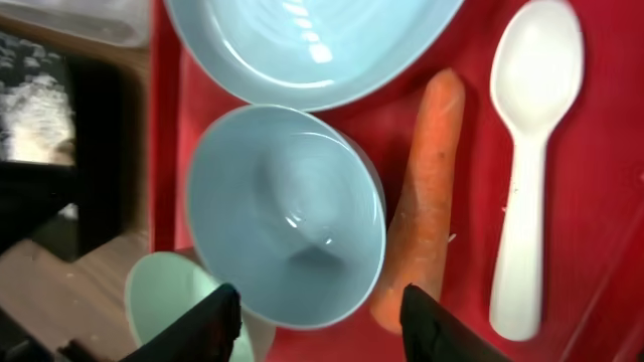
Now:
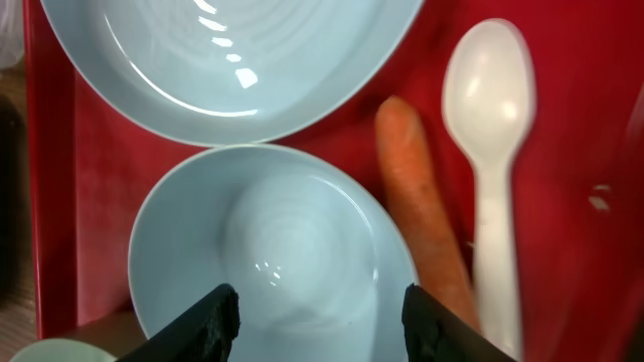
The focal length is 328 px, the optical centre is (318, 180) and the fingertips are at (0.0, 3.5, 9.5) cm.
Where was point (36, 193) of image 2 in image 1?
[153, 142]
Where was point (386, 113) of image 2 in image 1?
[436, 83]
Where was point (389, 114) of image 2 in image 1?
[438, 84]
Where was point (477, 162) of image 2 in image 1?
[515, 133]
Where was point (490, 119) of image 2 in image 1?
[533, 92]
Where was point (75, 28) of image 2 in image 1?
[187, 13]
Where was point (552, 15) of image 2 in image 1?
out of view
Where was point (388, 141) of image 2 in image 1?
[429, 108]
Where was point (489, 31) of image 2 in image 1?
[541, 7]
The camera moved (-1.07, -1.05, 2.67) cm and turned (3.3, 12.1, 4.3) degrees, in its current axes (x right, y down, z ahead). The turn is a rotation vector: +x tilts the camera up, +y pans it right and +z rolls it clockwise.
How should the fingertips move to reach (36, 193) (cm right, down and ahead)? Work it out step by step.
Same point in image 1: (153, 142)
Lens distortion: small, but the shift is too small to rely on once the turn is undone
Depth by eye ≈ 18.6 cm
Right of the camera ≈ -16.3 cm
Down from the camera ≈ 0.8 cm
Offset = (right, down, depth) - fingertips = (-16.3, 0.8, 18.6) - (0.0, 3.5, 9.5) = (-16.3, -2.7, 9.1) cm
Would the fingertips close on that exact spot? no
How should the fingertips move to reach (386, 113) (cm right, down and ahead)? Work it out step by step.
Same point in image 1: (436, 83)
Lens distortion: small
Without the rotation = (436, 83) rotated by (-3.3, -12.1, -4.3) degrees = (355, 102)
Disparity in x = 355 - 386 = -31 px
Pixels from centre = 355 - 318 = 37 px
Depth = (focal length · move right - pixels from centre · move ahead) / disparity = (328 · (-1.07) - 37 · 2.67) / (-31) = (-350.96 - 98.79) / (-31) = -449.75 / (-31) = 14.5 cm
Right of the camera = (x - centre x) · depth / focal length = (386 - 318) · 14.5 / 328 = 3.0 cm
Down from the camera = (y - centre y) · depth / focal length = (113 - 180) · 14.5 / 328 = -3.0 cm
Offset = (right, down, depth) - fingertips = (3.0, -3.0, 14.5) - (0.0, 3.5, 9.5) = (3.0, -6.5, 5.0) cm
Would the fingertips close on that exact spot? no
